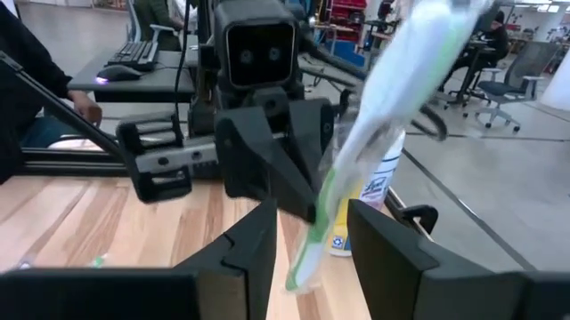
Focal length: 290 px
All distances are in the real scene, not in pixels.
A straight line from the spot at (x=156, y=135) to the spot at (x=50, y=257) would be 35.4 centimeters long.
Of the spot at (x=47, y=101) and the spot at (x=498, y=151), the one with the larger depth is the spot at (x=498, y=151).
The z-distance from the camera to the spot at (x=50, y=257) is 39.5 centimeters.
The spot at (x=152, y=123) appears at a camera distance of 17.6 centimeters.
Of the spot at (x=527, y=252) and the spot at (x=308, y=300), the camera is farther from the spot at (x=527, y=252).
